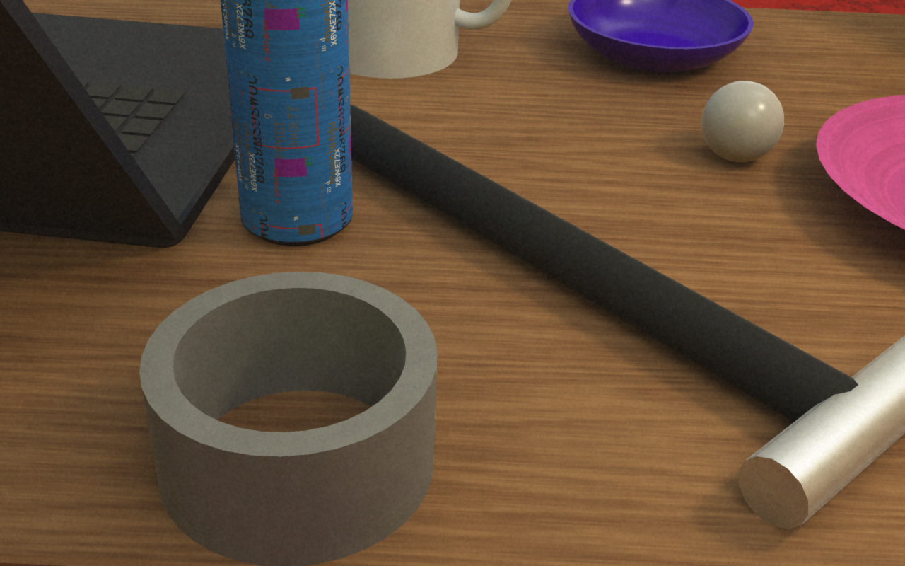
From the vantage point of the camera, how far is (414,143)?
1.733 feet

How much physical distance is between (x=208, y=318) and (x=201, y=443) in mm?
66

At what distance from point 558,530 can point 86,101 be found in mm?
222

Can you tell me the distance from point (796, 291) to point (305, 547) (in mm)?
257

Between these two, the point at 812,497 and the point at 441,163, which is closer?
the point at 812,497

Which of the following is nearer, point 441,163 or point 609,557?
point 609,557

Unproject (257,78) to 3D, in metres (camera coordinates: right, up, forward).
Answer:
(-0.081, 0.085, 0.445)

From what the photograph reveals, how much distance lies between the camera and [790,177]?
0.57 meters

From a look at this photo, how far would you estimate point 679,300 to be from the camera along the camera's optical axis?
42.6 centimetres

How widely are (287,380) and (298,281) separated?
4.4 cm

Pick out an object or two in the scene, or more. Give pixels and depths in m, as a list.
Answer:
- hammer [679,322]: 0.422 m

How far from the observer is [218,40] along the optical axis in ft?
2.17

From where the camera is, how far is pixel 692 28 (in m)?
0.71

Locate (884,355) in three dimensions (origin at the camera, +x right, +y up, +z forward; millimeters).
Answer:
(163, -27, 403)

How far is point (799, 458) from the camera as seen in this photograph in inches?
13.83

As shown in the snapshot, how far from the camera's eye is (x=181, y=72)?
2.039 feet

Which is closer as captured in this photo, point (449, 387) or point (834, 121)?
point (449, 387)

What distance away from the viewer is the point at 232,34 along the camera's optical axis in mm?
441
